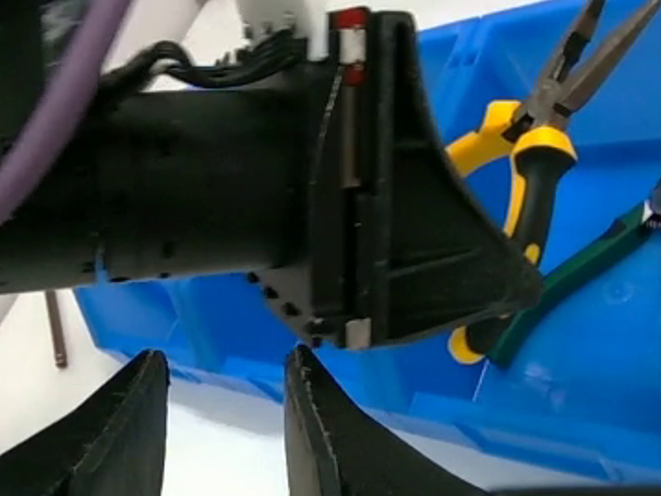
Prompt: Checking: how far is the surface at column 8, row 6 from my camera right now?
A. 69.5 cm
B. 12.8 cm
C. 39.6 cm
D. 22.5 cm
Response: B

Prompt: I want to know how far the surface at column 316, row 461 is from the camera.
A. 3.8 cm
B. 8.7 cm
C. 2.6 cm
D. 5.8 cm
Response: B

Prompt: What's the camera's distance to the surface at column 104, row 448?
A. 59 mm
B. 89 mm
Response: B

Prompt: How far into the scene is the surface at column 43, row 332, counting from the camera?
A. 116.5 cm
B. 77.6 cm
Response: B

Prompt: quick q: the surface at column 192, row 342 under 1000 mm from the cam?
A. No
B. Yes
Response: B

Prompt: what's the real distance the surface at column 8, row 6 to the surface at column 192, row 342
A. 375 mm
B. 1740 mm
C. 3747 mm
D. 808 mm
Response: A

